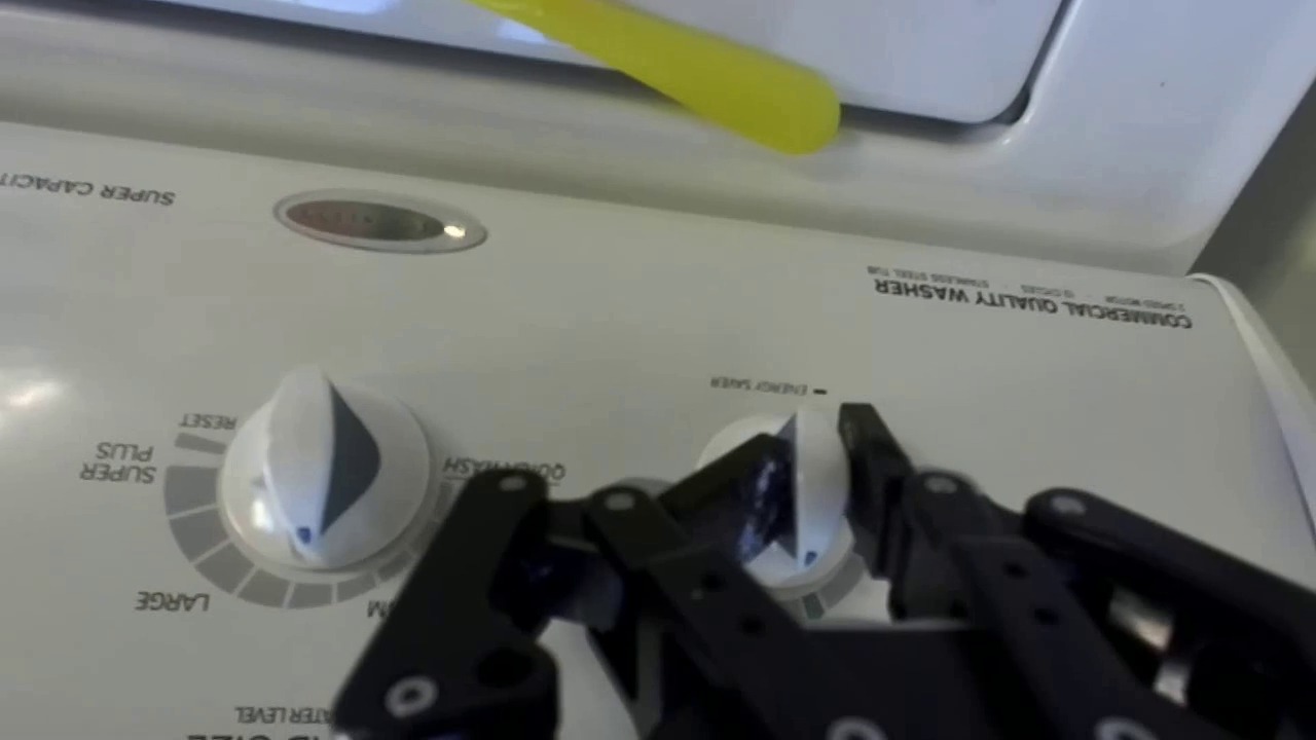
With the camera held level facing south, which way from centre lies the round white load-size knob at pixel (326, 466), east or west?
a) west
b) east
b
If the robot grabbed at the view's centre and missed the round white load-size knob, on which side of the round white load-size knob did that attempt land, right or left?
a) left
b) right
b
